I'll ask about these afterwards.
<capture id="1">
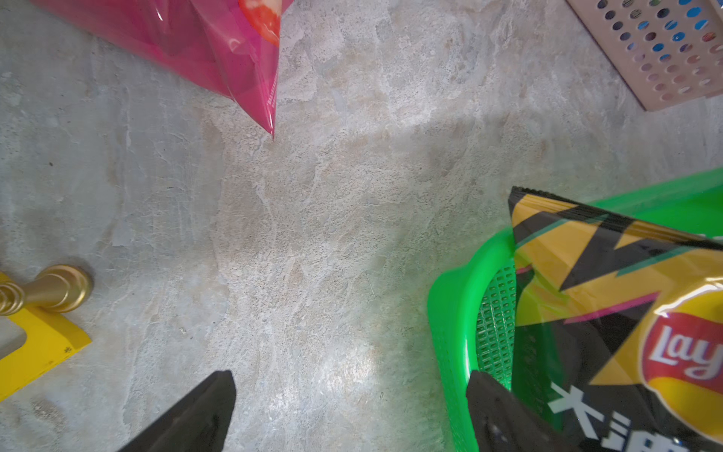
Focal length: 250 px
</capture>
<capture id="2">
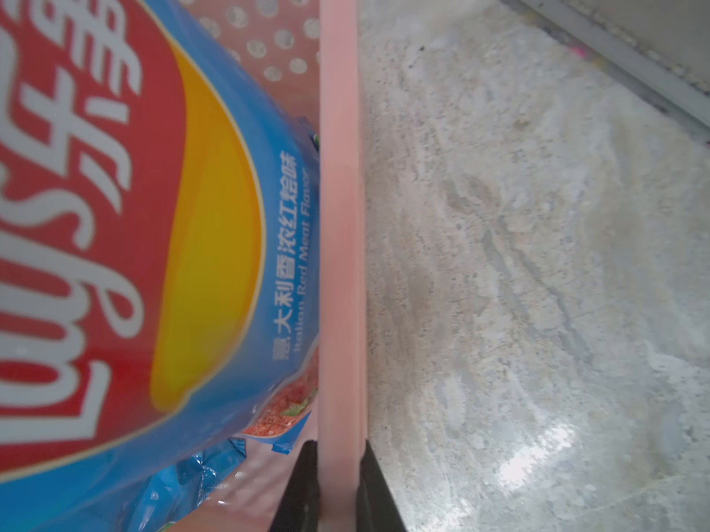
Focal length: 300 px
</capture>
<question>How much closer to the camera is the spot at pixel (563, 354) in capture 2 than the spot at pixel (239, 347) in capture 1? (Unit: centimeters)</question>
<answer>6.0 centimetres</answer>
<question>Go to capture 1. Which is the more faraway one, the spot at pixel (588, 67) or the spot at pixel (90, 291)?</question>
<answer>the spot at pixel (588, 67)</answer>
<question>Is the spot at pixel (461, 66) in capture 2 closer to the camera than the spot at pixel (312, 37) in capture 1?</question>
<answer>yes</answer>
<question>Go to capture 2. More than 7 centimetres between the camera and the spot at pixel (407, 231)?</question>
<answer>yes</answer>
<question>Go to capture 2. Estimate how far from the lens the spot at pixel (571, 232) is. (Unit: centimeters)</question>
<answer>14.5 centimetres</answer>
